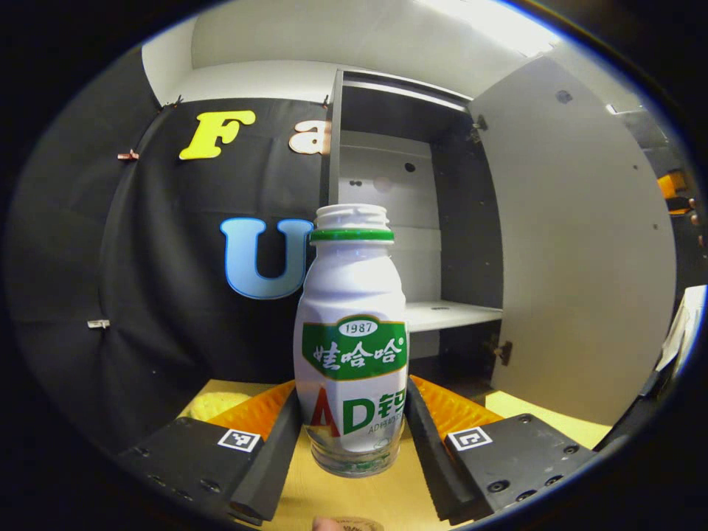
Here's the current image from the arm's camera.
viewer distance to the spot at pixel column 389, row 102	47.5 centimetres
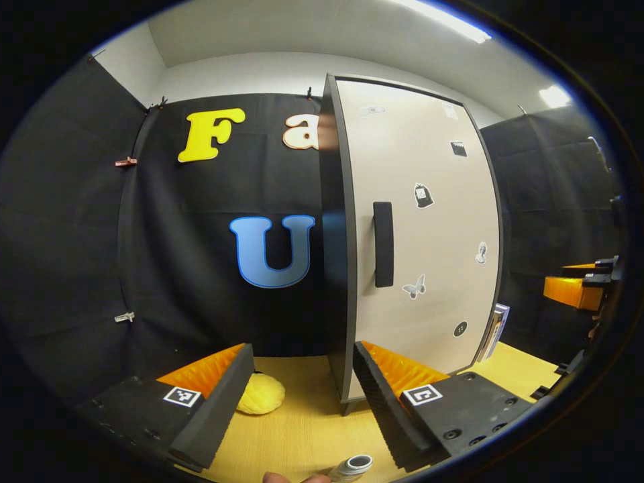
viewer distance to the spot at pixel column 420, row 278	34.9 centimetres
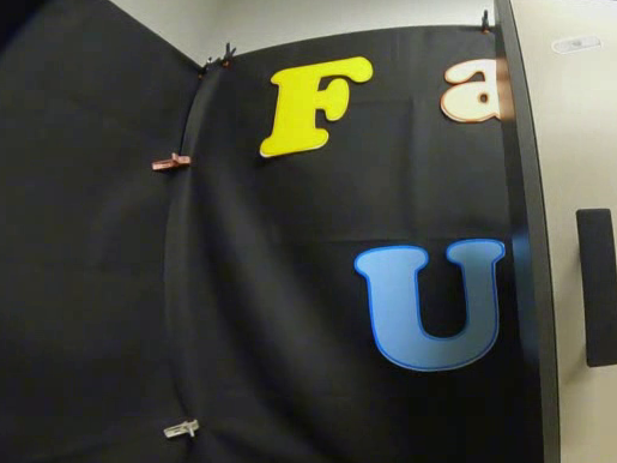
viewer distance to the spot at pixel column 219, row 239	93.3 centimetres
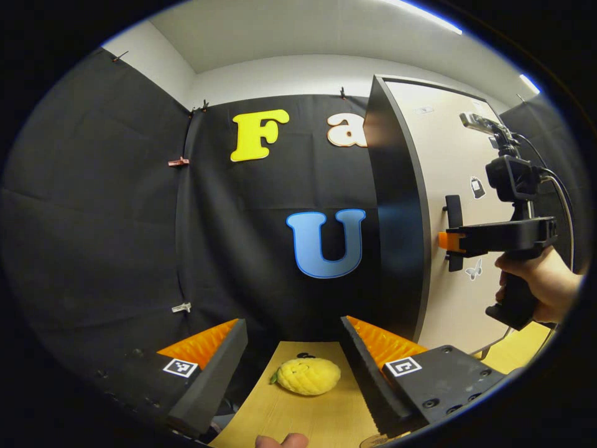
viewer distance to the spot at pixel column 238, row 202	79.6 centimetres
